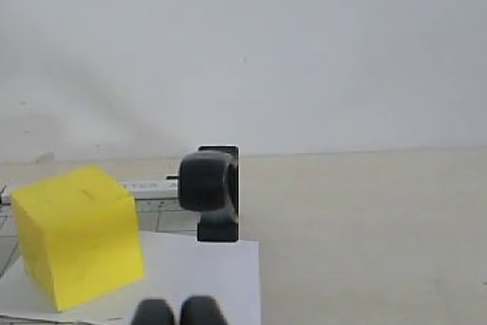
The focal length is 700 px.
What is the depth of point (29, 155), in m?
0.746
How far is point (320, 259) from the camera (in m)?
0.531
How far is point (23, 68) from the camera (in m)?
0.701
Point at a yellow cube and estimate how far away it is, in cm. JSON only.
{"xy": [78, 232], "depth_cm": 42.1}
